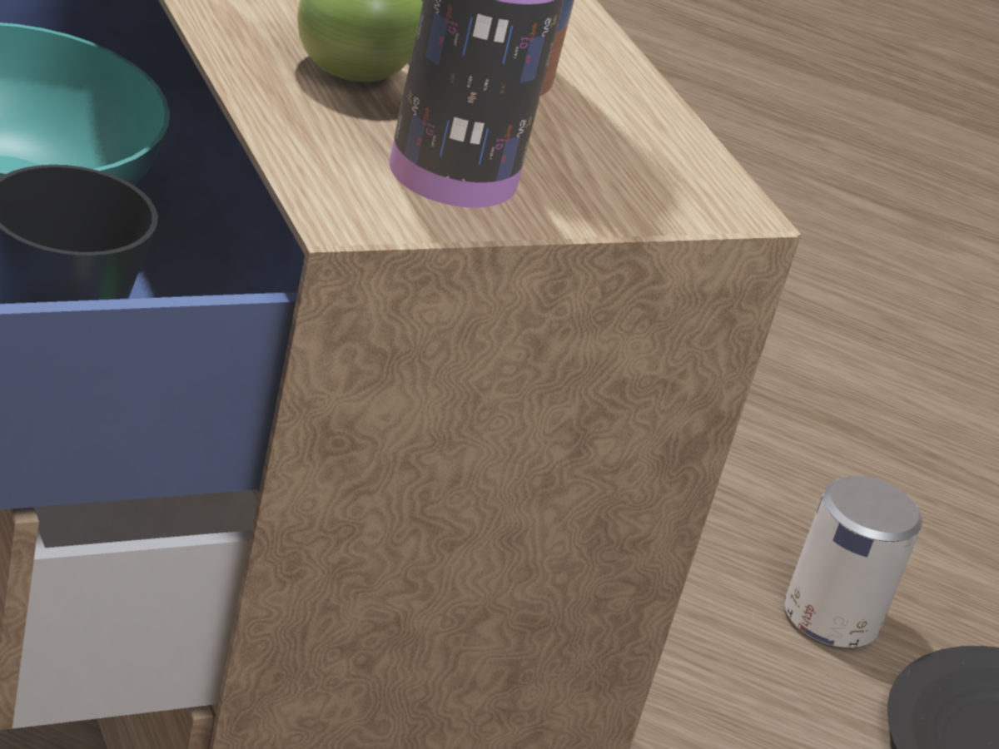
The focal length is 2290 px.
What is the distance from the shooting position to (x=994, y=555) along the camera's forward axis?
71.90 inches

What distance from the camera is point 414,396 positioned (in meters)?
1.177

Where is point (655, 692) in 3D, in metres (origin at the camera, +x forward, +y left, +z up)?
(1.600, -0.109, -0.222)

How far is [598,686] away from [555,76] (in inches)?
14.31

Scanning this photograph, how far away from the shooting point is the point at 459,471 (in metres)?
1.221

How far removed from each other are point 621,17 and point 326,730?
4.527 ft

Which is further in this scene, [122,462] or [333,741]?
[333,741]

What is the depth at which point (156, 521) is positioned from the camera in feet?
4.544

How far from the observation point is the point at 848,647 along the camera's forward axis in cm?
168.1

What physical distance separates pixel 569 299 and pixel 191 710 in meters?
0.320

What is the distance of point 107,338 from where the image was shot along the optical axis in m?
1.093

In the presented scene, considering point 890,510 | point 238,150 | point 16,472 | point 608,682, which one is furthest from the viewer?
point 890,510

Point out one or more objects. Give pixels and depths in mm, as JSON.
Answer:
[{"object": "can", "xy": [852, 562], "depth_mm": 1638}]

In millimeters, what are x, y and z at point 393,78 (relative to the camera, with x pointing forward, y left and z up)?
(1266, 59, 164)

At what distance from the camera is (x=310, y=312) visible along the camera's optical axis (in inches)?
44.03

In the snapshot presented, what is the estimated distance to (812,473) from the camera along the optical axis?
1.867 m

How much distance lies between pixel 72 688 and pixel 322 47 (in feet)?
1.204

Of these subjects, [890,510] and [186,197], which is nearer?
[186,197]
